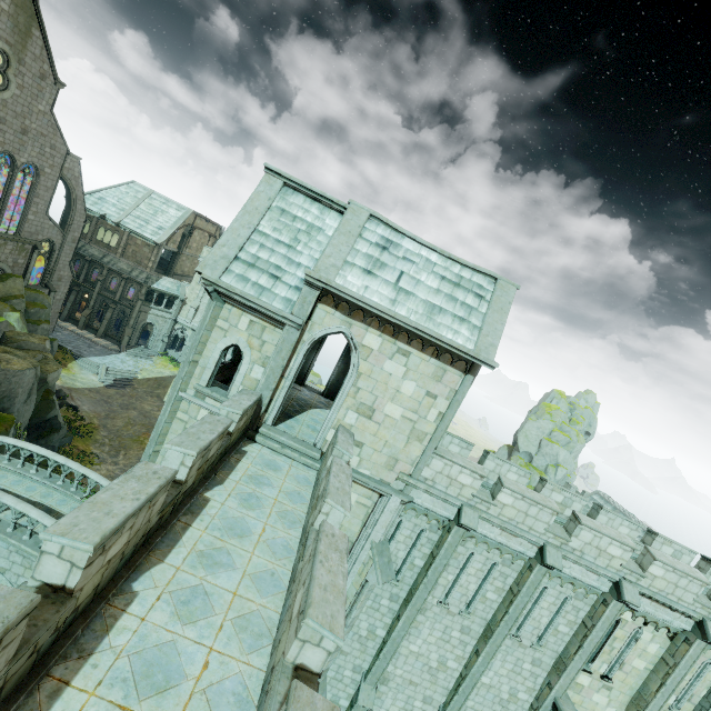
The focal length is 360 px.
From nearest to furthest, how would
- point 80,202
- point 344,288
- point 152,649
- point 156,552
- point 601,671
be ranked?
point 152,649
point 156,552
point 344,288
point 601,671
point 80,202

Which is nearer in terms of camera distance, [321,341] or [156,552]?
[156,552]

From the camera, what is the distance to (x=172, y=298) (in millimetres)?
60219

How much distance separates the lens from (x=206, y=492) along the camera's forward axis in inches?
340

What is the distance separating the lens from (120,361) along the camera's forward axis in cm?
4409

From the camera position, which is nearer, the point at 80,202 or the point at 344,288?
the point at 344,288

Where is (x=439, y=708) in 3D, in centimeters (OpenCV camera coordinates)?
(333, 1401, 1412)

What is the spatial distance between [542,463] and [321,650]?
5308 cm

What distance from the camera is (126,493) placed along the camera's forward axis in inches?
214

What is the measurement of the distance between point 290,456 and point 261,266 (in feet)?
21.5

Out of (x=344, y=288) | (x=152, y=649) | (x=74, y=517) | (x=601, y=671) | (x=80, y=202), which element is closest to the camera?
(x=74, y=517)

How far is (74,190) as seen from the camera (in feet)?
120

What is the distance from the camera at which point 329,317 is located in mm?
12133

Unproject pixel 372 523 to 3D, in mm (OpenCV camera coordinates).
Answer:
(628, 6136, 12961)

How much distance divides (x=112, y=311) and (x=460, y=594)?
166 feet

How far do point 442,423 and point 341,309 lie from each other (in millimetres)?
5352

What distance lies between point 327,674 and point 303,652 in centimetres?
1245

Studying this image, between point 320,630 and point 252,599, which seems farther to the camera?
point 252,599

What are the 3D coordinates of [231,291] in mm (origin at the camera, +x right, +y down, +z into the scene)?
(-4021, -2073, 11539)

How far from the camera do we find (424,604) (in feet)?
45.4

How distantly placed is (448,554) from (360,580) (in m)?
3.33

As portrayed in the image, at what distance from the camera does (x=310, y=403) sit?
17328 mm

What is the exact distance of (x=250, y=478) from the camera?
10.0 meters
